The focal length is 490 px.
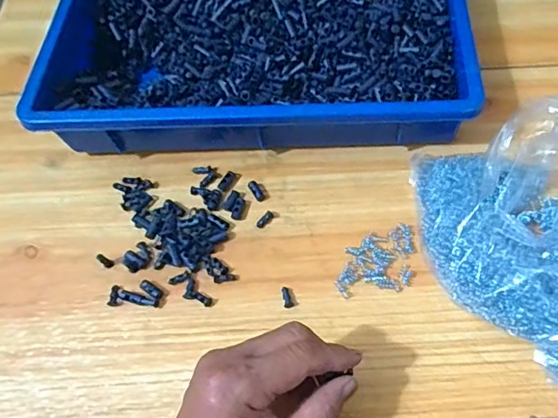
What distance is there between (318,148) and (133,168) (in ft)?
0.541

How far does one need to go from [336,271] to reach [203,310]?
0.107 metres

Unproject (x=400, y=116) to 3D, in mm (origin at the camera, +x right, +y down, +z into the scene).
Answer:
(98, -73, 385)

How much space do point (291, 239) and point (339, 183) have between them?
0.069 metres

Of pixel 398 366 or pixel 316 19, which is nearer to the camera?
pixel 398 366

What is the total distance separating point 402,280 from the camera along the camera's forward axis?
1.213 ft

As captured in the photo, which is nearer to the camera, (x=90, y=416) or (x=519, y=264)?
(x=519, y=264)

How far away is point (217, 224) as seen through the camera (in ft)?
1.371

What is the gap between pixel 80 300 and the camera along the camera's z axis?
0.416 m

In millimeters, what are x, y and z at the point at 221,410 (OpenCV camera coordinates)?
(-29, 105, 255)

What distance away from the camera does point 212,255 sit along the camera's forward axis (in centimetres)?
40.5

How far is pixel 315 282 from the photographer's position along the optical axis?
1.266 ft

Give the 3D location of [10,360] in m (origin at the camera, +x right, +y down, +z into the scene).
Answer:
(-0.199, 0.117, 0.402)

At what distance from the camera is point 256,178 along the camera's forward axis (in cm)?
43.9

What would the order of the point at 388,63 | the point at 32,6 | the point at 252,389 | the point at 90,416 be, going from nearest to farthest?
the point at 252,389 → the point at 90,416 → the point at 388,63 → the point at 32,6

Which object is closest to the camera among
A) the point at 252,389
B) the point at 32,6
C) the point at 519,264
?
the point at 252,389

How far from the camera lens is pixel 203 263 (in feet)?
1.320

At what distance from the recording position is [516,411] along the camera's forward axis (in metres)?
0.308

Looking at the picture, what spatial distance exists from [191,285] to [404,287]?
0.167 metres

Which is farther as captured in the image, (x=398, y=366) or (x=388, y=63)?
(x=388, y=63)

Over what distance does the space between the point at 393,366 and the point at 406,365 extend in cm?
1.0

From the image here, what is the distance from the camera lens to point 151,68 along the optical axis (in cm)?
51.1

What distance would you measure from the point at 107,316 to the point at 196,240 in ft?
0.289
